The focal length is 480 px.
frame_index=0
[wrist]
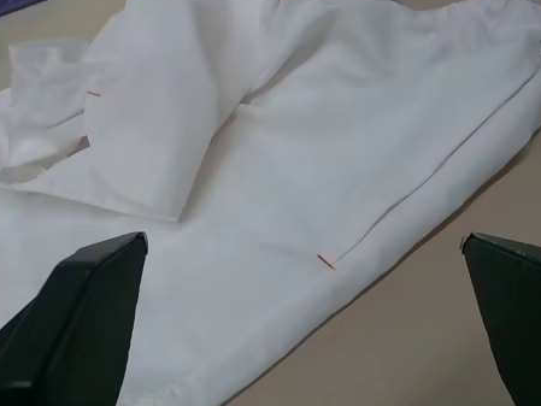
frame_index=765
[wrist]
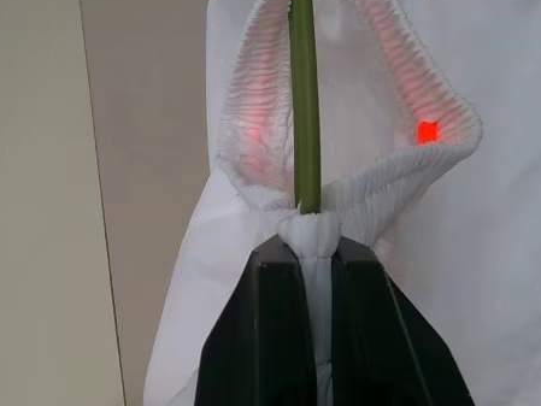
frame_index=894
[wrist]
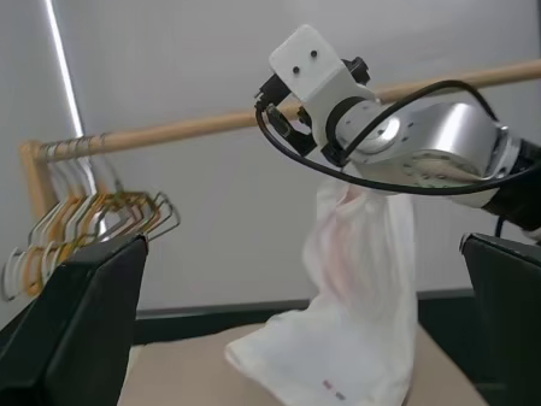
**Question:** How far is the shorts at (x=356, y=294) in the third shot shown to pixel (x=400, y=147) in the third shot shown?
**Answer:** Roughly 0.352 meters.

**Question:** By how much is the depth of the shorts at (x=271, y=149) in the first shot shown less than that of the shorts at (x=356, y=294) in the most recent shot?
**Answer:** 0.391 meters.

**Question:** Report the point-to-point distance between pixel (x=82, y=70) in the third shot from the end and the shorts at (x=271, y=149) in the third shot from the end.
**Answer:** Roughly 0.169 meters.

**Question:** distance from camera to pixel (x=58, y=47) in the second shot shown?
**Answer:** Roughly 0.469 meters.

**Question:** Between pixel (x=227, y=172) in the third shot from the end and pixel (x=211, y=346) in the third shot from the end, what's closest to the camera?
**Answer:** Pixel (x=211, y=346) in the third shot from the end.

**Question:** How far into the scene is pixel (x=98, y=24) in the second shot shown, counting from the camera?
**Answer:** Roughly 0.455 meters.

